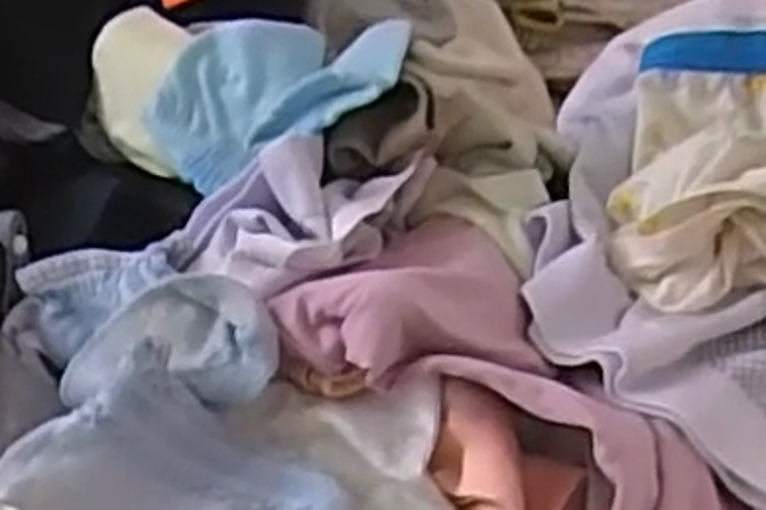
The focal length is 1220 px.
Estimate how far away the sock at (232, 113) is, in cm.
57.7
